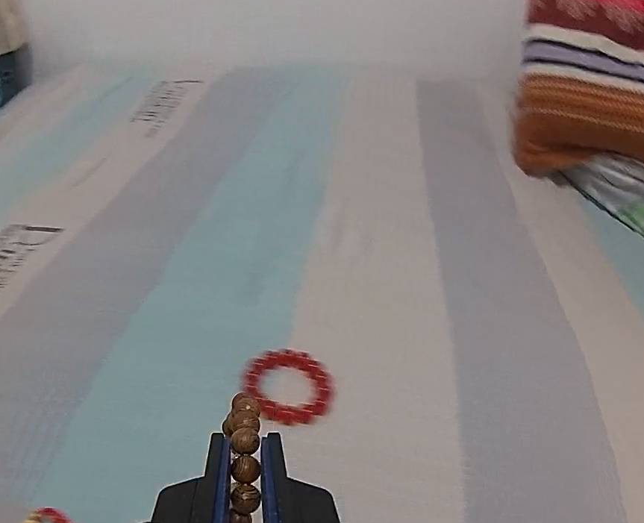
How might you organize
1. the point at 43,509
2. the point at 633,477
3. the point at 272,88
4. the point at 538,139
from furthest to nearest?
1. the point at 272,88
2. the point at 538,139
3. the point at 633,477
4. the point at 43,509

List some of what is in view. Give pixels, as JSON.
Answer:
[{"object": "wooden bracelet", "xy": [243, 477]}, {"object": "red bracelet", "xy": [288, 386]}]

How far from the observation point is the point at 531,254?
55.8 centimetres

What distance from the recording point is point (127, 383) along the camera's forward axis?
341mm

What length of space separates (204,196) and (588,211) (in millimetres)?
623

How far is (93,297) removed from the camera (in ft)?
1.406

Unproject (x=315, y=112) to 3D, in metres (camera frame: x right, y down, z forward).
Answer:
(-0.006, -0.294, 0.875)

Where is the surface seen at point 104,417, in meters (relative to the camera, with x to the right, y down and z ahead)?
(-0.166, 0.117, 0.310)

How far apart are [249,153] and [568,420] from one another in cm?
59.4

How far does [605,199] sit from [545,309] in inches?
15.35

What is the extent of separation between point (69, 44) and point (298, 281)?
1.096 metres

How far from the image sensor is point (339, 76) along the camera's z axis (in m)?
1.024

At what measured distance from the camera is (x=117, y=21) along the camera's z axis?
40.36 inches

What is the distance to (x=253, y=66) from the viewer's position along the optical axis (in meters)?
1.067

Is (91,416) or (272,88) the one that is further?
(272,88)

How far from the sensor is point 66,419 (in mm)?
303

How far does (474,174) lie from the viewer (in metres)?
0.730

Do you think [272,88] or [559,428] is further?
[272,88]
